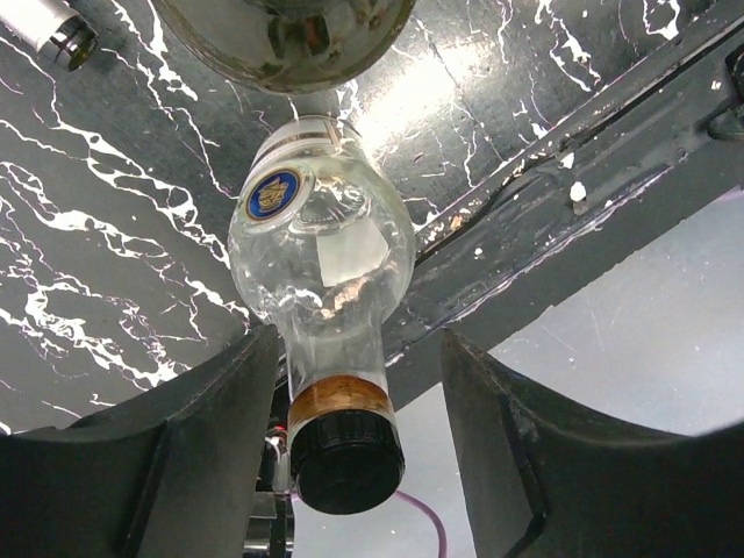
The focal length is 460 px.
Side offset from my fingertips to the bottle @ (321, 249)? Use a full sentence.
The horizontal offset in the image from the tool tip to the bottle @ (321, 249) is 1.4 centimetres left.
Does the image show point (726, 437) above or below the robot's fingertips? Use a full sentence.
Point (726, 437) appears below the robot's fingertips in the image.
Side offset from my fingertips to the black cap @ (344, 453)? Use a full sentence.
The horizontal offset in the image from the tool tip to the black cap @ (344, 453) is 0.2 centimetres left.
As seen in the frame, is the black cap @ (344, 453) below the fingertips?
Yes.
